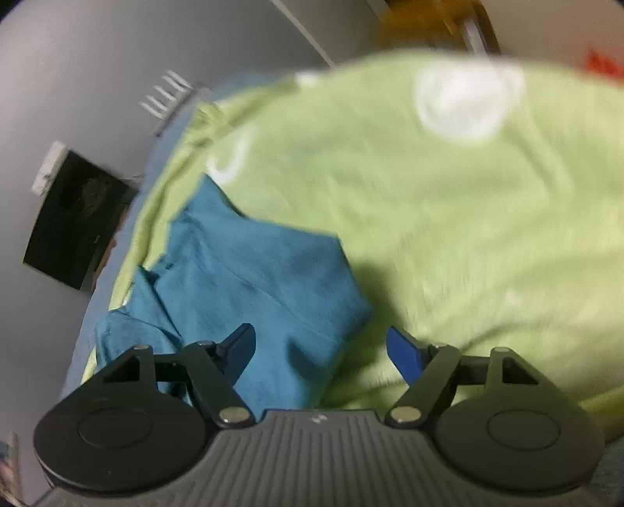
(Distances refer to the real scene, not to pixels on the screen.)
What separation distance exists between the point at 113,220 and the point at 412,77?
1899 mm

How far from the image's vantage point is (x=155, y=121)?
4.869 feet

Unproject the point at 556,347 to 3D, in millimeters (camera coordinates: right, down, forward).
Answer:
(147, 52, 130)

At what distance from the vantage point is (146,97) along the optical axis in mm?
1365

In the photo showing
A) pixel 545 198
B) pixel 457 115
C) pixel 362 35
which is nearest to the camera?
pixel 545 198

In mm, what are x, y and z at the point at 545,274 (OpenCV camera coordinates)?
(152, 7, 152)

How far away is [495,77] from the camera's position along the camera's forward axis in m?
0.204

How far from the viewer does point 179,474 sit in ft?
0.118

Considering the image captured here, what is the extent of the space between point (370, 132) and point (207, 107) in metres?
0.432

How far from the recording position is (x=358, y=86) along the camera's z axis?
28.3cm

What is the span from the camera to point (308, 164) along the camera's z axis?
12.48 inches

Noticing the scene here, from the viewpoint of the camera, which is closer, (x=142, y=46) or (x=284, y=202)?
(x=284, y=202)

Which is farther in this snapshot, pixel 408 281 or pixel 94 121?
pixel 94 121

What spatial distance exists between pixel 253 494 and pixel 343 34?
2371 millimetres

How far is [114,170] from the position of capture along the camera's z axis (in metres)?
1.460

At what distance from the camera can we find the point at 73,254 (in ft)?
4.559

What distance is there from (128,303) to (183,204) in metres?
0.204
